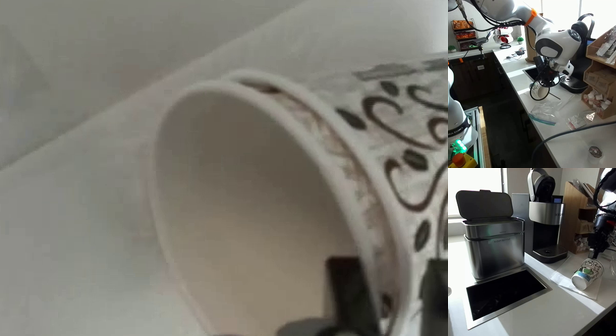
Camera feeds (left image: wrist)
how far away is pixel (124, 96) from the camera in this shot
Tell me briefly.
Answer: Maybe 230 millimetres.
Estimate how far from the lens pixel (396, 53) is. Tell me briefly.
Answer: Close to 278 millimetres.
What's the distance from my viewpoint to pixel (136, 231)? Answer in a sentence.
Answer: It's roughly 233 millimetres from the lens.
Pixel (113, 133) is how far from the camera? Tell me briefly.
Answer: About 229 millimetres.
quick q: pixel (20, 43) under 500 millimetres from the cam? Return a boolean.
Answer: true
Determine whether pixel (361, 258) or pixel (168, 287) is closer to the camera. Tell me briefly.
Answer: Should be pixel (361, 258).
